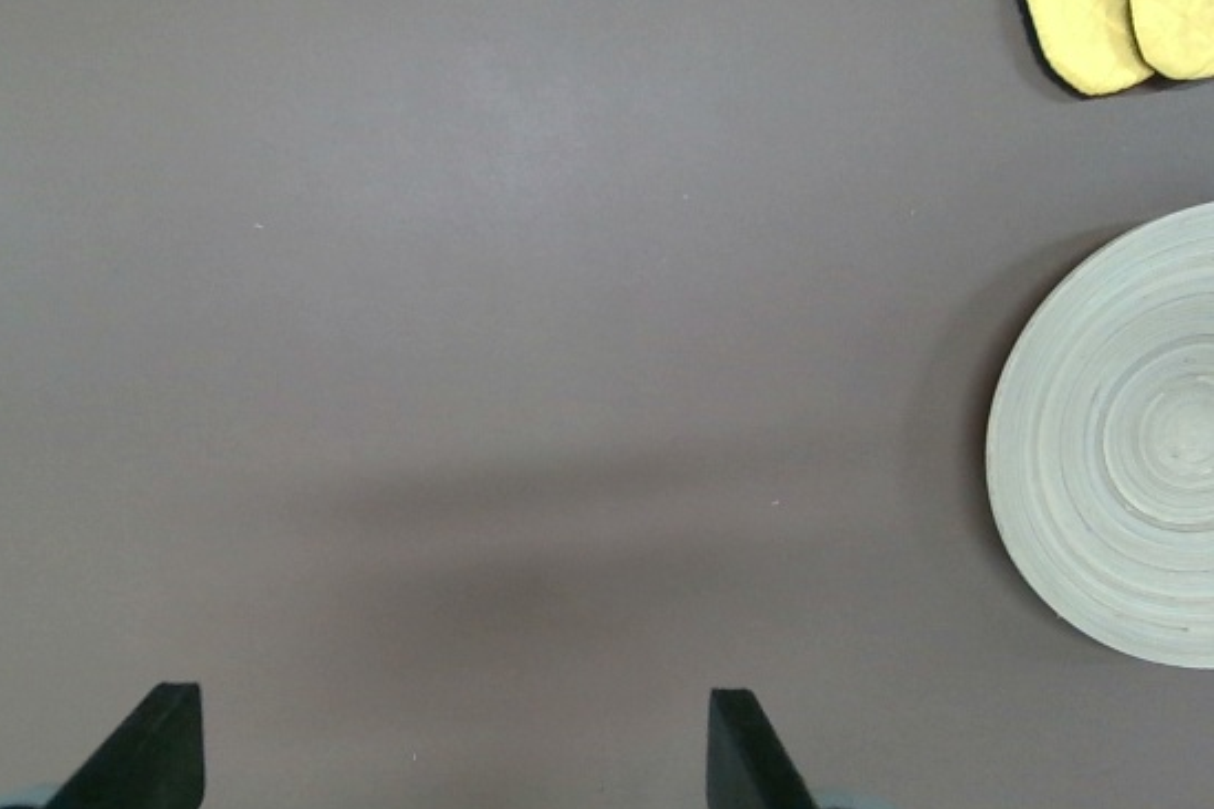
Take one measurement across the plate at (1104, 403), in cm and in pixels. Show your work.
Physical size ~ 25.2 cm
Opposite edges: (1100, 250), (1100, 639)
Size in the image = 639 - 250 = 389 px
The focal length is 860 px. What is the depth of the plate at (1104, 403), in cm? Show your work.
Distance from the camera = focal length * physical size / size in the image = 860 * 25.2 / 389 = 55.7 cm
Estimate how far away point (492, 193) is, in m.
0.557
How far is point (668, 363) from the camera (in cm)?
56.6
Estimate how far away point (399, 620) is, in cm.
59.6
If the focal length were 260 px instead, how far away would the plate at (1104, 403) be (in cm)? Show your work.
Distance from the camera = focal length * physical size / size in the image = 260 * 25.2 / 389 = 16.8 cm
